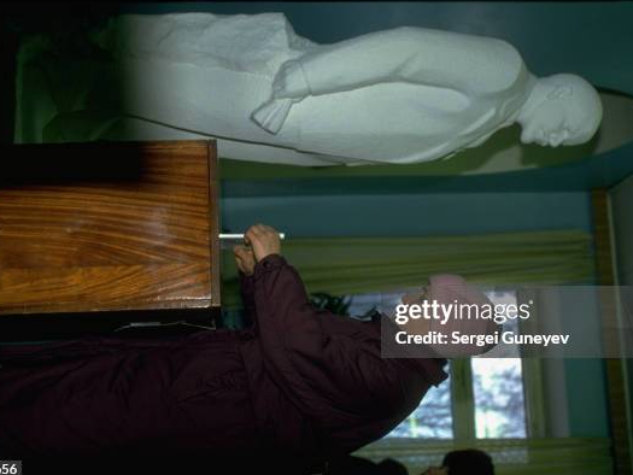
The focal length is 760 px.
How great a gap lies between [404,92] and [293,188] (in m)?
1.81

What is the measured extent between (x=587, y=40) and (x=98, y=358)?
5.77 feet

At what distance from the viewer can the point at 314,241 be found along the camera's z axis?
3.60 metres

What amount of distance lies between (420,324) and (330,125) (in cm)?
50

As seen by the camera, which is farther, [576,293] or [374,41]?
[576,293]

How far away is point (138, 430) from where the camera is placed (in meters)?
1.34

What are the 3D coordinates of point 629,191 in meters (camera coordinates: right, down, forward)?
(1.48, -0.22, 3.60)

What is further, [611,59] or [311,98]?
[611,59]

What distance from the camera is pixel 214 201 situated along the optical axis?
135 centimetres

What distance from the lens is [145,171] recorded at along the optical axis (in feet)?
4.45

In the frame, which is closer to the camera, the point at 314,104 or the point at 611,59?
the point at 314,104

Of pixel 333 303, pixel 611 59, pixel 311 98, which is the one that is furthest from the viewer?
pixel 333 303

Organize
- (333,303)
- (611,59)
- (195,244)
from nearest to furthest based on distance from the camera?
(195,244) → (611,59) → (333,303)

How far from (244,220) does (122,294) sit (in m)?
2.28

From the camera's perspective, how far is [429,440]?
356cm

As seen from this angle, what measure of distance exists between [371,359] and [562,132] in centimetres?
83

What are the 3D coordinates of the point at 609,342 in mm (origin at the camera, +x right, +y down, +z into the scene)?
(1270, 457, 3308)

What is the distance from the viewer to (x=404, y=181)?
3.30 m

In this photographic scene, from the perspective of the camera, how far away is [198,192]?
1362mm

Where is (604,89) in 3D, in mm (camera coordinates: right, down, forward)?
(926, -475, 2455)

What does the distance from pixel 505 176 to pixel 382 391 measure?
84.7 inches

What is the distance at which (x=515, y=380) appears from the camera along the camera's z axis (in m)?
3.70

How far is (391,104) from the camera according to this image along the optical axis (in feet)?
5.35
